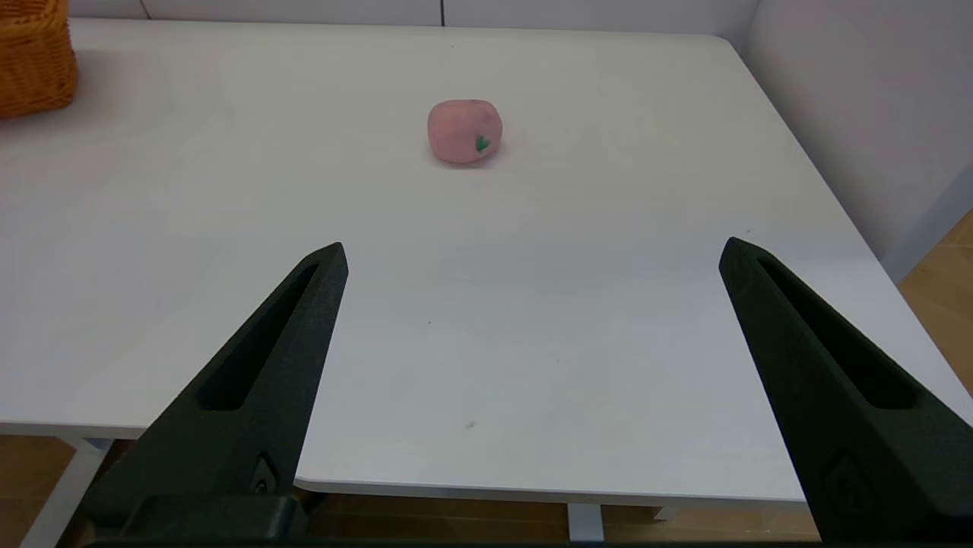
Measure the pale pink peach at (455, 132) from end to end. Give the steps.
True size ≈ 6.2 cm
Opposite edges: (428, 132), (502, 132)
Apparent size = 502 - 428 = 74 px
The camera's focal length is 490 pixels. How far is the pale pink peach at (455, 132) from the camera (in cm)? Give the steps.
Depth = focal length · true size / apparent size = 490 · 6.2 / 74 = 41.1 cm
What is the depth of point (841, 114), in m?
0.435
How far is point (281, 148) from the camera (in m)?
0.445
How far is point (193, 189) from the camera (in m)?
0.402
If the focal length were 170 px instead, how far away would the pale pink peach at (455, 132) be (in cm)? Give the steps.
Depth = focal length · true size / apparent size = 170 · 6.2 / 74 = 14.2 cm
